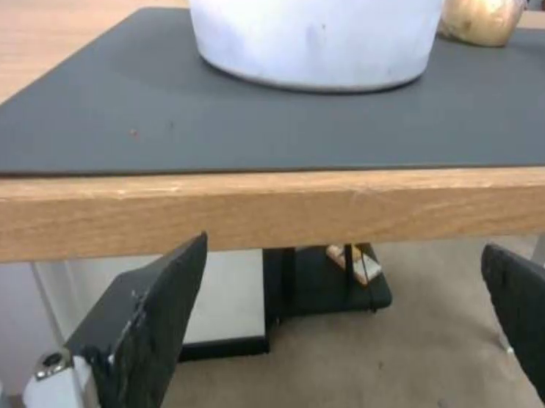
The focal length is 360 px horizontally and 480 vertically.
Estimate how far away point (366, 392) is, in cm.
103.8
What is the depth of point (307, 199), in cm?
15.6
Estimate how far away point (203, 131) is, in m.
0.186
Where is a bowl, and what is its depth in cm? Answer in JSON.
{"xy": [316, 42], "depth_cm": 24.0}
